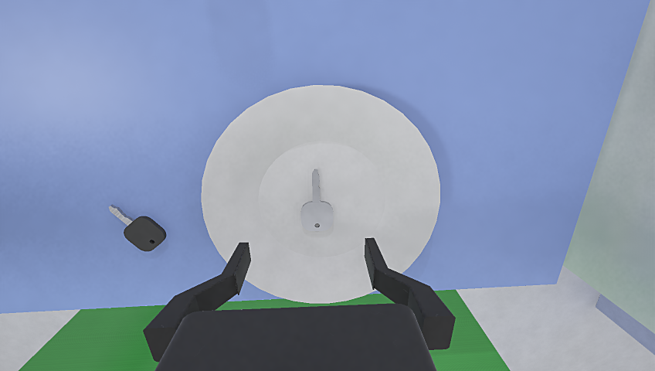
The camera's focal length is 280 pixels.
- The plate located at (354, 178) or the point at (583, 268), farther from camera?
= point at (583, 268)
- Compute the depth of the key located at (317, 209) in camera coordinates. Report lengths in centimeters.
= 21.7
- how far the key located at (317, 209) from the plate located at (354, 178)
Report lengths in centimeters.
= 3.8
